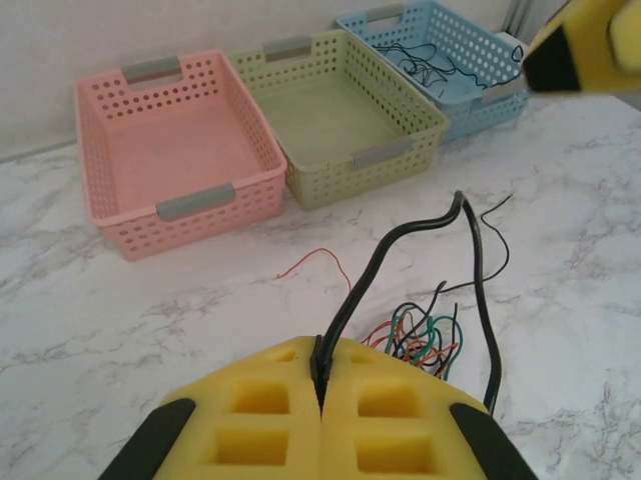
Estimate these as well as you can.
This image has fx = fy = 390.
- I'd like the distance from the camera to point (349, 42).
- Approximately 631 millimetres
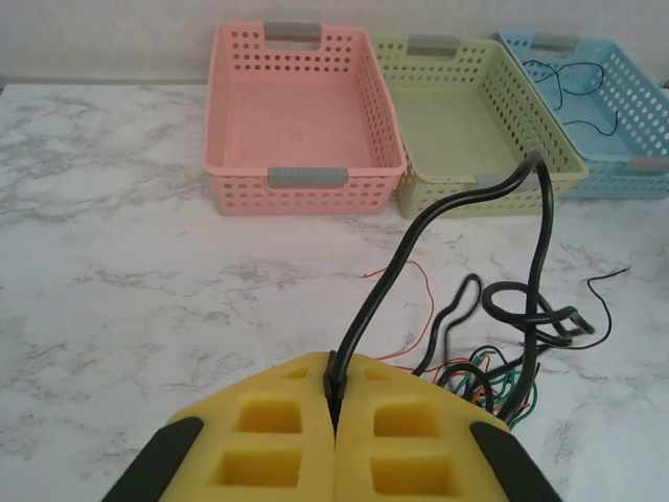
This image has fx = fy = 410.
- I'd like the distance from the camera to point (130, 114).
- Approximately 547 millimetres
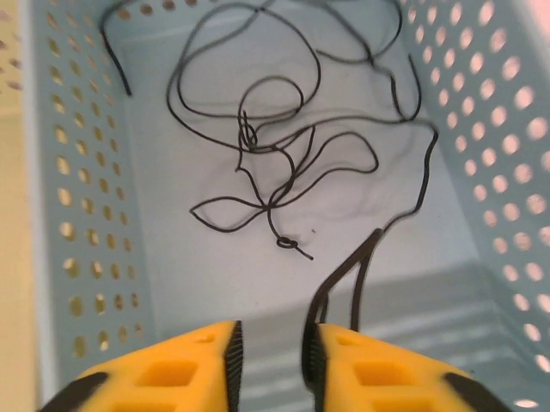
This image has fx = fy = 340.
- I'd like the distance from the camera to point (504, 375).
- Approximately 181 millimetres
